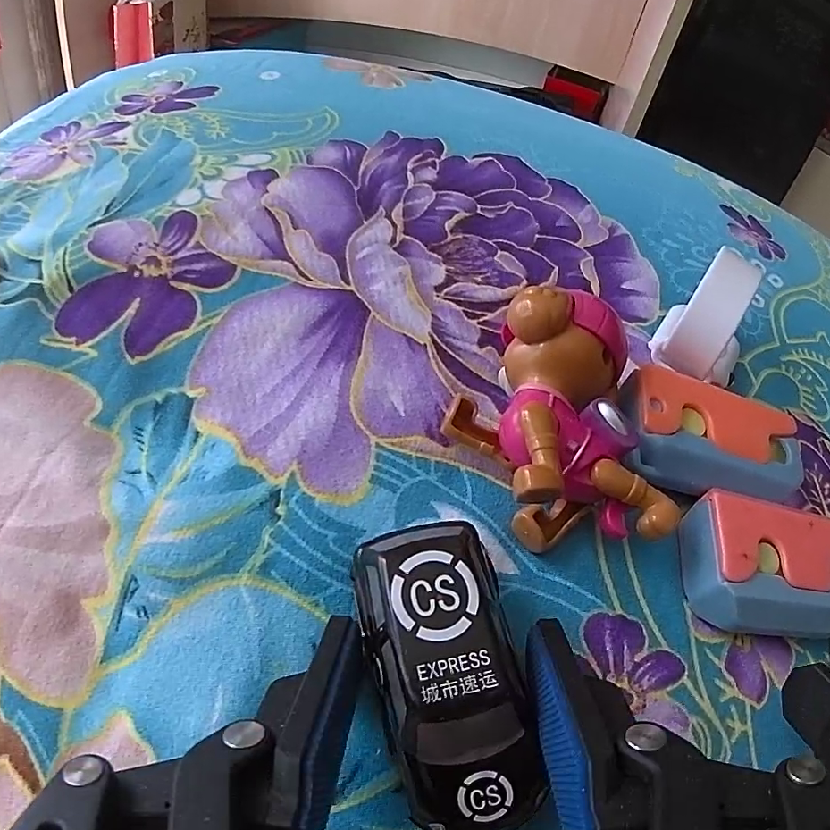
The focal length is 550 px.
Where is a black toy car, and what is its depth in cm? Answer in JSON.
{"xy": [460, 726], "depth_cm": 9.8}
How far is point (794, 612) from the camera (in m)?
0.134
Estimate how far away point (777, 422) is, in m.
0.167
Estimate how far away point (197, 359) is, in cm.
15.7
